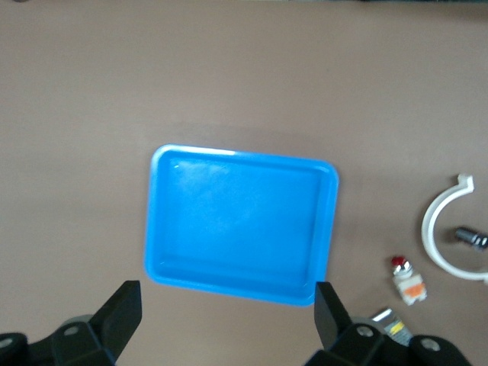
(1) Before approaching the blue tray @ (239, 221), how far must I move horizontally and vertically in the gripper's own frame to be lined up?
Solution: 0.3 cm left / 3.9 cm down
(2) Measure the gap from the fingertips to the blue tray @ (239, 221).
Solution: 39.6 cm
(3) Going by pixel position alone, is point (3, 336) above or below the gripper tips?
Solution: below
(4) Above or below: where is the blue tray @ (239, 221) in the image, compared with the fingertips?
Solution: above
